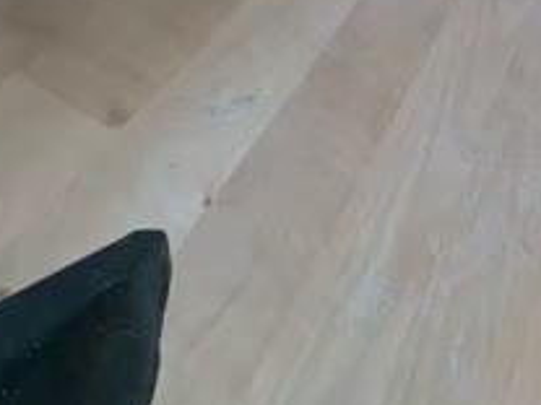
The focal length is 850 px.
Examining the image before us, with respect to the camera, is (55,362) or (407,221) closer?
(55,362)

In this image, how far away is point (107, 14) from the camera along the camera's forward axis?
0.38m

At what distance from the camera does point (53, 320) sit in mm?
85

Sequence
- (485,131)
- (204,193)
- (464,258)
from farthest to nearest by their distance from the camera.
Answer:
(485,131) → (464,258) → (204,193)

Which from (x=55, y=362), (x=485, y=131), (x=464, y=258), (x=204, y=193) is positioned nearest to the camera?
(x=55, y=362)

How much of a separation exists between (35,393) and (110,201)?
9.86 inches

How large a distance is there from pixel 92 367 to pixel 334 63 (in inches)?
13.57

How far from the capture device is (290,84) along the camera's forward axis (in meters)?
0.40

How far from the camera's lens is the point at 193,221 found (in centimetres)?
33.6

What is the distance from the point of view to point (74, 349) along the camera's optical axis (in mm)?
87

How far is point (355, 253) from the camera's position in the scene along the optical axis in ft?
1.16

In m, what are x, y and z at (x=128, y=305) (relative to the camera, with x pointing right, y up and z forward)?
(-0.015, -0.011, 0.098)

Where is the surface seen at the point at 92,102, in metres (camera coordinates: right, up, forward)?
(-0.071, 0.041, 0.352)

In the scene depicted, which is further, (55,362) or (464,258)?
(464,258)

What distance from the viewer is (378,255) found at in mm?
358

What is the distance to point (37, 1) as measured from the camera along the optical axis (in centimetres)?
37.5

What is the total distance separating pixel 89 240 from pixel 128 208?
0.80 inches

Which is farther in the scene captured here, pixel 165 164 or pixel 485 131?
pixel 485 131

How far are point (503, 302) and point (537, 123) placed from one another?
0.13m

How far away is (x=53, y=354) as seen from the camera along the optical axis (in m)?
0.08

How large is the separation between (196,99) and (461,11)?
20.0 centimetres

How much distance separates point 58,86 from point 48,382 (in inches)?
11.15

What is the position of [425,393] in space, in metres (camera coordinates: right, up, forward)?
(0.060, -0.072, 0.326)
